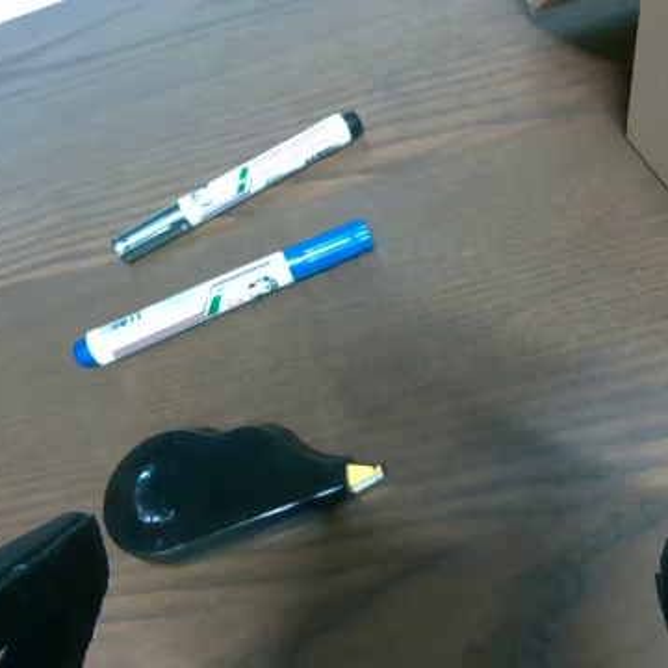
Question: what's the side-to-side gap from the fingers to the black correction-tape dispenser at (206, 485)
A rough figure will do. Use a full sentence.
Answer: The lateral move that lines the hand up with the black correction-tape dispenser at (206, 485) is 57 millimeters left.

Question: How much more must the gripper move forward for its fingers to be level with the black correction-tape dispenser at (206, 485)? A rough figure will do. Use a full sentence.
Answer: Along the gripper's pointing direction, the black correction-tape dispenser at (206, 485) lies ahead of the fingertips by 90 millimeters.

